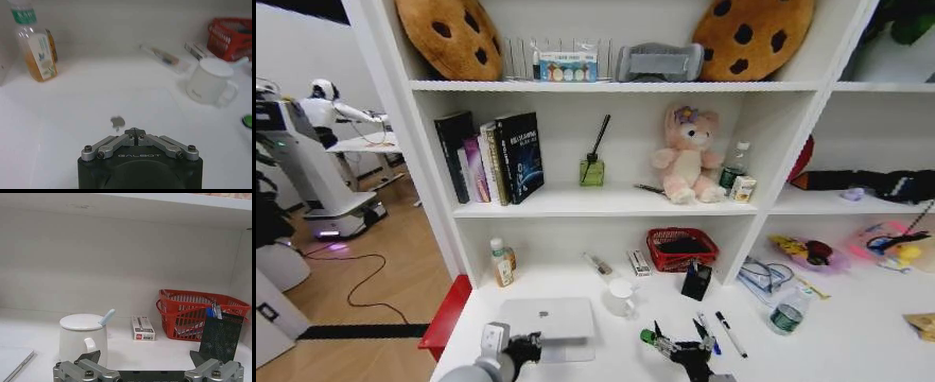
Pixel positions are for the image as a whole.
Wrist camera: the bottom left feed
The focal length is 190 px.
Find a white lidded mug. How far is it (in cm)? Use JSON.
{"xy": [83, 333], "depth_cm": 30.4}
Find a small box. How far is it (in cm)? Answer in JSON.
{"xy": [142, 329], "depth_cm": 51.7}
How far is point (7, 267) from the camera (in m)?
0.606
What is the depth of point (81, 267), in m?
0.609
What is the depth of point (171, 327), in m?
0.505
